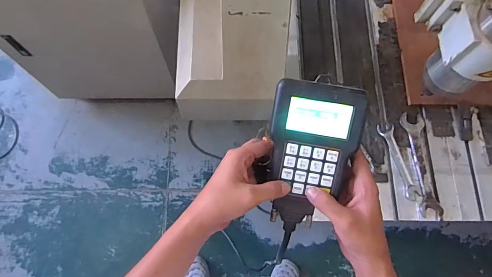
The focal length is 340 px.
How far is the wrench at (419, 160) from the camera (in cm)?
81.3
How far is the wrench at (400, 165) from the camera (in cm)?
81.5
